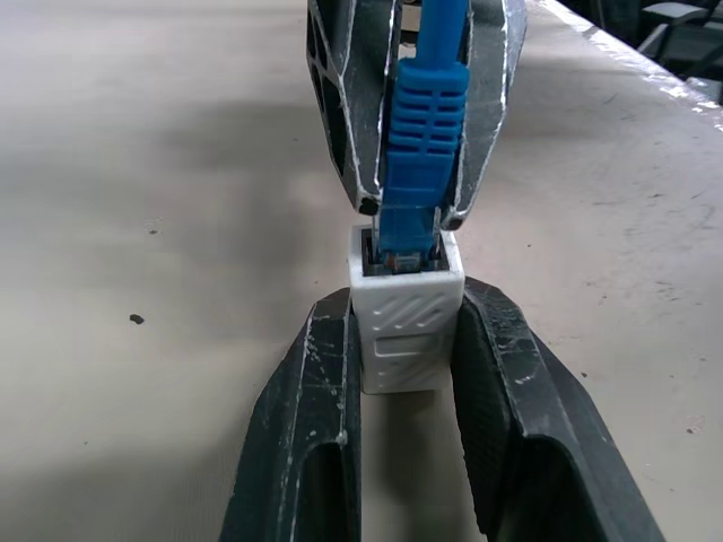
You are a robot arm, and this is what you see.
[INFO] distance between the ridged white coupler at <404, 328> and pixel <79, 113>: 161 millimetres.
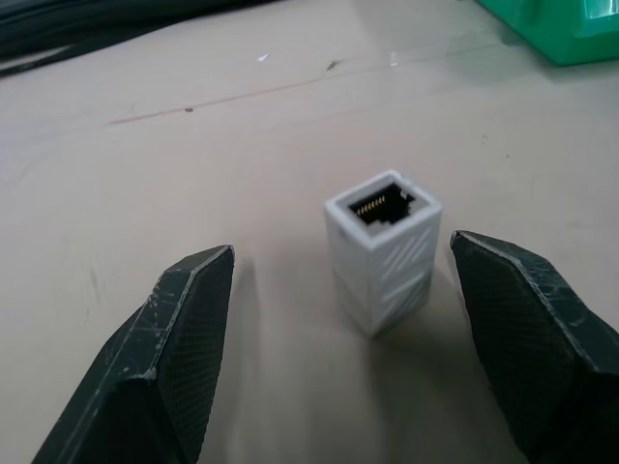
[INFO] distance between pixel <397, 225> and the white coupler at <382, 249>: 6 millimetres.
